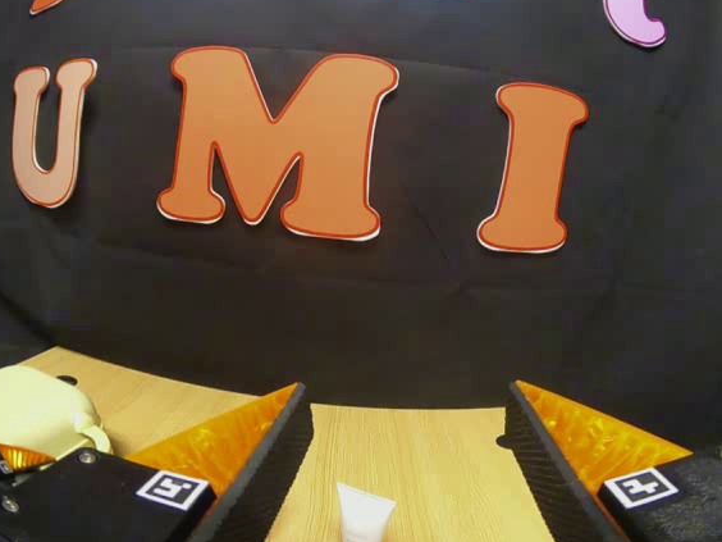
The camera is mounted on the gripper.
front-most of point (565, 259), point (341, 35) = Point (341, 35)
point (682, 42) camera range = 46.4 cm
depth at point (435, 177) = 58.3 cm
